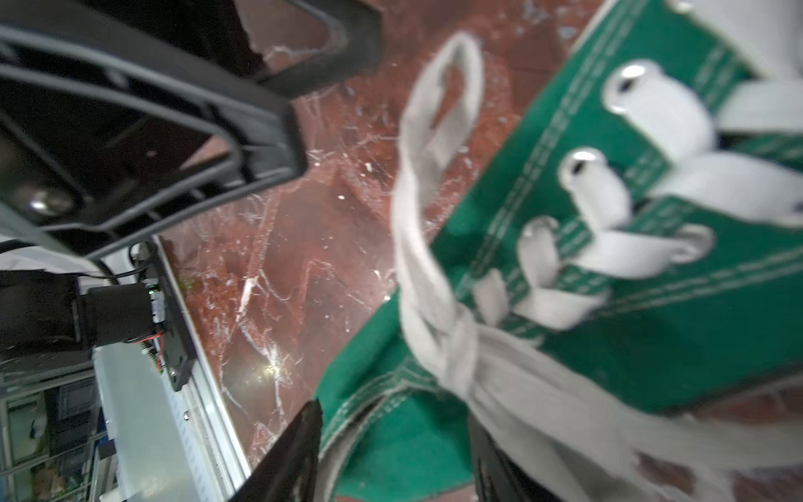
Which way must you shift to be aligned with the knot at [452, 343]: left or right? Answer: Right
